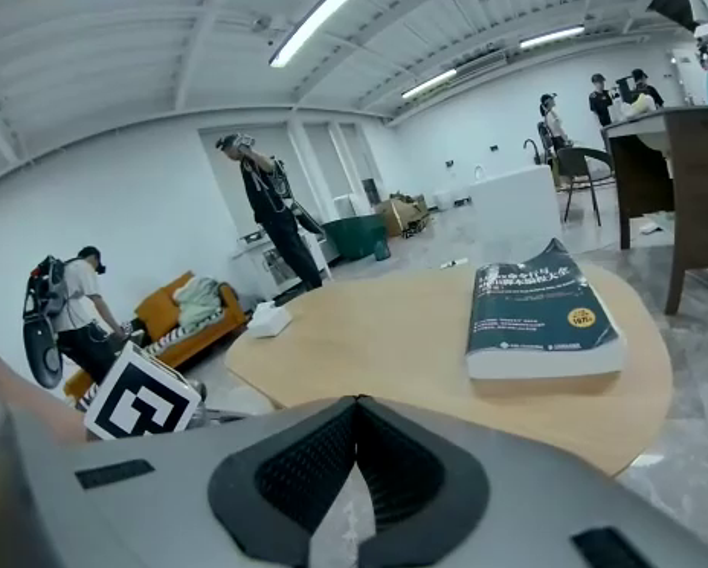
whats closer to the camera the spot at pixel (516, 234) or the spot at pixel (359, 364)
Reply in plain English. The spot at pixel (359, 364) is closest.
Give me the range from the camera to the spot at pixel (319, 142). No need to be exact. Reply in plain English. Around 3.9m.
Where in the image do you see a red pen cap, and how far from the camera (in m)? I can't spot any red pen cap.
Give a pixel on any tabletop, and its distance along the optical axis in m. (374, 327), 0.5m
